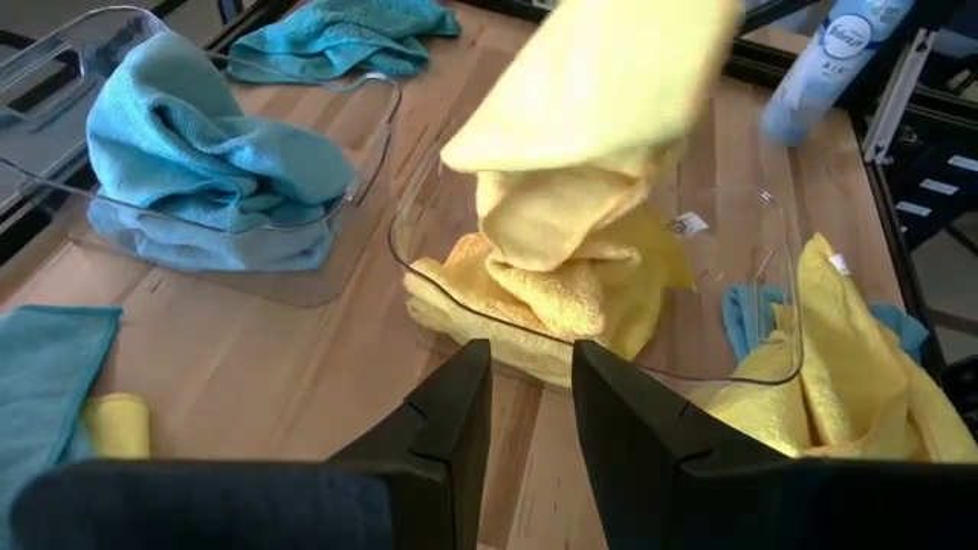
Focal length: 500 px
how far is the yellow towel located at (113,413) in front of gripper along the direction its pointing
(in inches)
around 6.2 inches
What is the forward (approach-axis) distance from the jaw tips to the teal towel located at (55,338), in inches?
around 7.6 inches
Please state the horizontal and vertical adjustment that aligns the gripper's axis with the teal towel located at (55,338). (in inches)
left: 11.8 inches; down: 3.6 inches
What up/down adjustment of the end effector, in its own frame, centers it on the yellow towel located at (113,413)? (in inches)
down: 4.9 inches
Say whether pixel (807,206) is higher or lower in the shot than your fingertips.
higher
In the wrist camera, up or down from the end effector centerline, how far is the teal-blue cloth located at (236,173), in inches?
up: 0.3 inches
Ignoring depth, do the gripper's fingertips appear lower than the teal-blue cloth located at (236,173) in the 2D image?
yes
